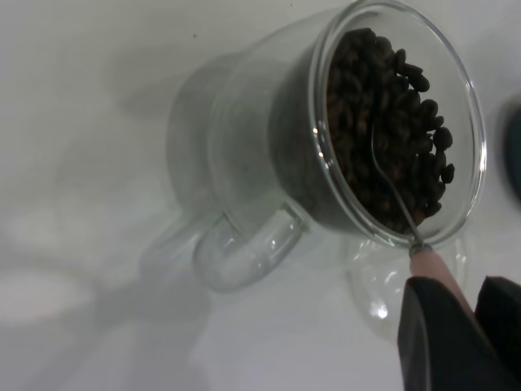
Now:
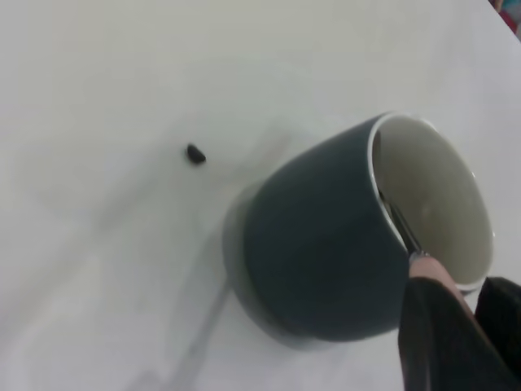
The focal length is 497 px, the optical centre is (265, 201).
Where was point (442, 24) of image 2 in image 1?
out of view
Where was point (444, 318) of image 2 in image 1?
on the gripper
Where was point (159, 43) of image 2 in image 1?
out of view
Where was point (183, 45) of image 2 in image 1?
out of view
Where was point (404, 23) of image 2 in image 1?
out of view
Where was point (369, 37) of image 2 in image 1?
out of view
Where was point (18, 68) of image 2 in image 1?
out of view
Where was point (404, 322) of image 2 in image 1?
on the gripper
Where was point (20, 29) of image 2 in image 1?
out of view
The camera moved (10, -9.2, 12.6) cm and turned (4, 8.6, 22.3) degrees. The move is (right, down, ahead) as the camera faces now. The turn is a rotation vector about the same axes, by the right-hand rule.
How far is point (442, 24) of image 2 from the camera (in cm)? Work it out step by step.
In image 1: out of view, so can't triangulate
Depth by eye: about 54.6 cm
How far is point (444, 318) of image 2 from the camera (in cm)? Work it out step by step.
In image 1: it moves with the camera, so can't triangulate
Depth by eye: about 10.6 cm
